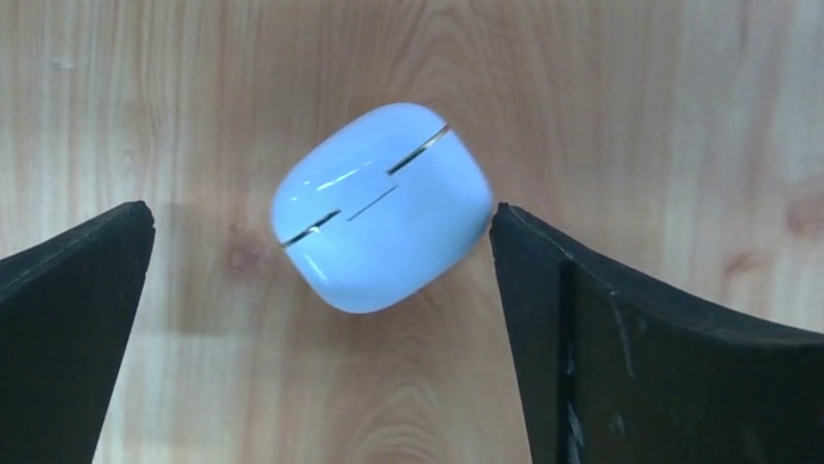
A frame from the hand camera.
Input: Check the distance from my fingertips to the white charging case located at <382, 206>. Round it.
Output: 2 cm
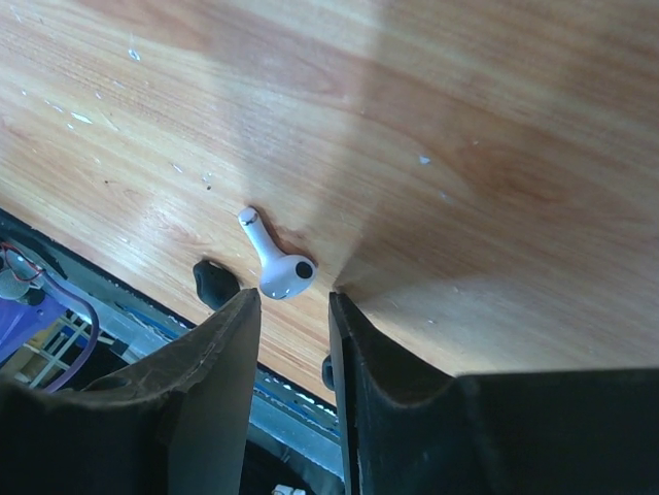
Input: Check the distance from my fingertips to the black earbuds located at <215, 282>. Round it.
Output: 5 cm
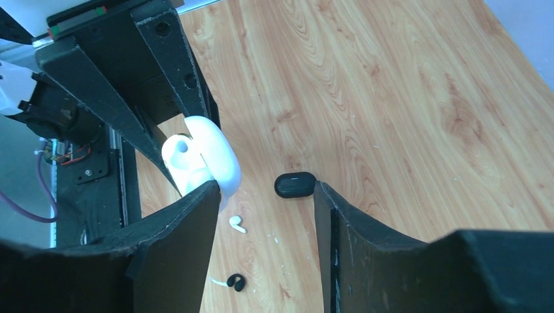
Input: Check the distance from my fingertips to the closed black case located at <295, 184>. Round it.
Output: 29 cm
